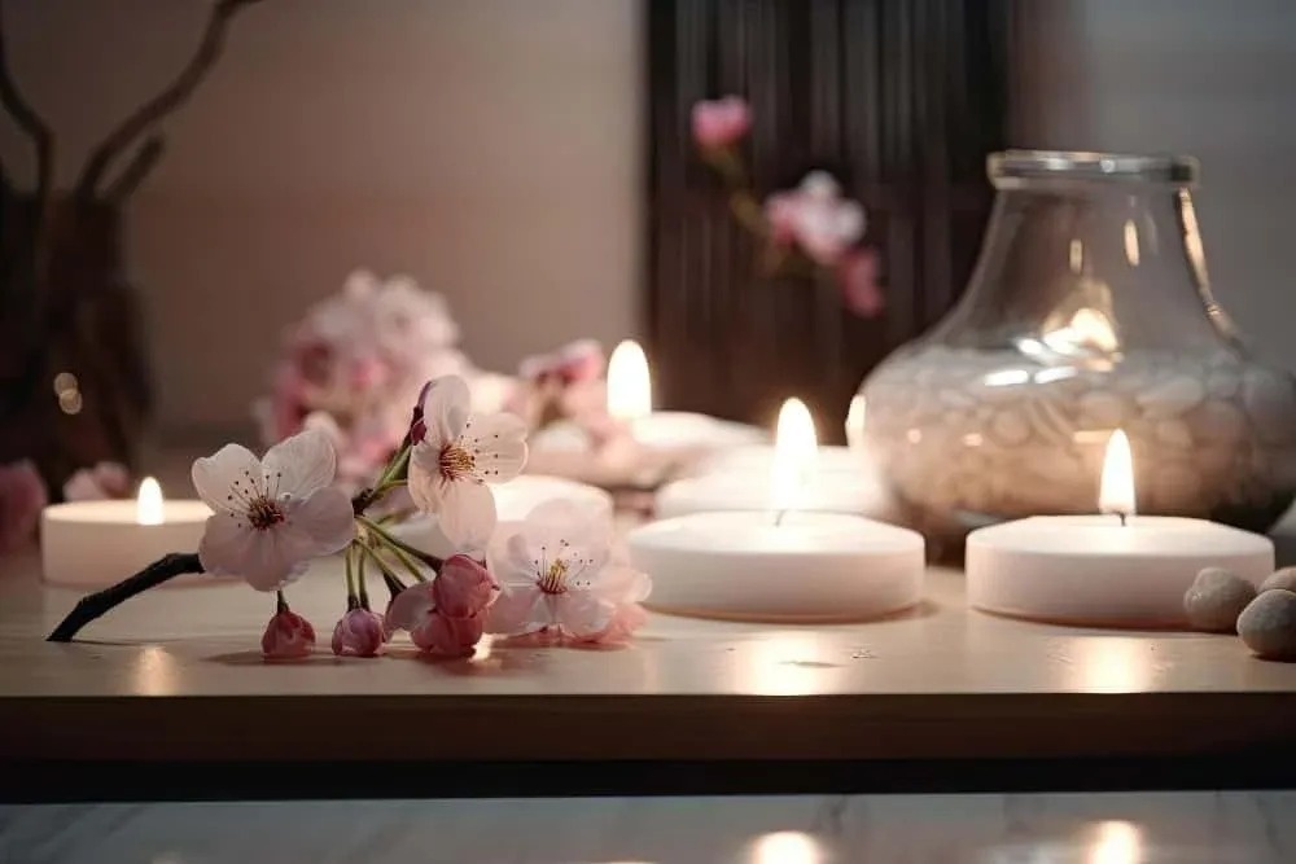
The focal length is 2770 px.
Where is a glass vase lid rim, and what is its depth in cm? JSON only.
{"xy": [1091, 166], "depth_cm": 61.9}
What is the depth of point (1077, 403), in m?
0.59
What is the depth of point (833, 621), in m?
0.54
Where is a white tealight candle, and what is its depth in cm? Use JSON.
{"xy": [1104, 560], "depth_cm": 52.8}
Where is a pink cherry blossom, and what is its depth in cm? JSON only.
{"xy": [462, 461], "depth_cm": 49.5}
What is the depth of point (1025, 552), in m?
0.54
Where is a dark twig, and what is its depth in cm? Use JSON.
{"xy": [125, 592], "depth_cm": 49.3}
